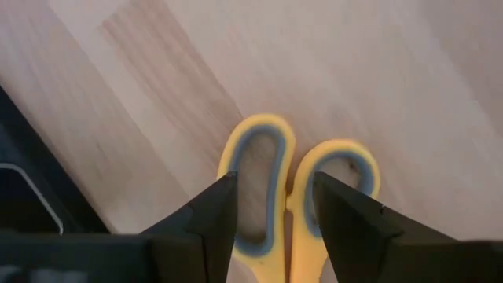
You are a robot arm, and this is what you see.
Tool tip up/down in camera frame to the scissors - down
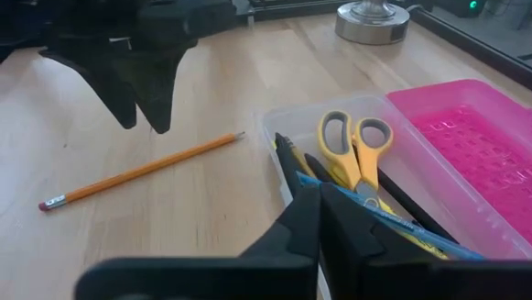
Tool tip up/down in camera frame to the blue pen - down
